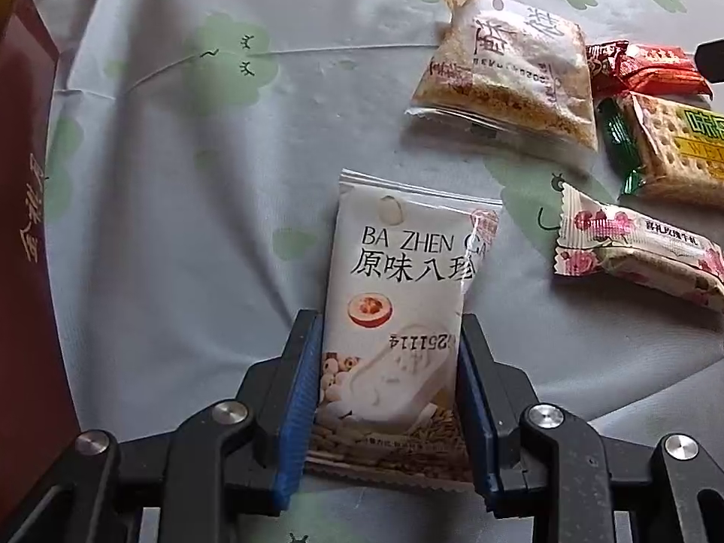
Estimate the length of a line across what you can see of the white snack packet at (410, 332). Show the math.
Real size ≈ 3.5 cm
Opposite edges: (322, 323), (459, 338)
Apparent size = √((459 − 322)² + (338 − 323)²) = 138 px
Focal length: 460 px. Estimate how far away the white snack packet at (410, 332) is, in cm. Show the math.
Depth = focal length × real size / apparent size = 460 × 3.5 / 138 = 11.7 cm
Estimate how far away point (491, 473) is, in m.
0.07
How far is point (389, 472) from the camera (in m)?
0.10
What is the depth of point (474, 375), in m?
0.10
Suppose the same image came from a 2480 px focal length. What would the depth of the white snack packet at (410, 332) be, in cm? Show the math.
Depth = focal length × real size / apparent size = 2480 × 3.5 / 138 = 62.9 cm
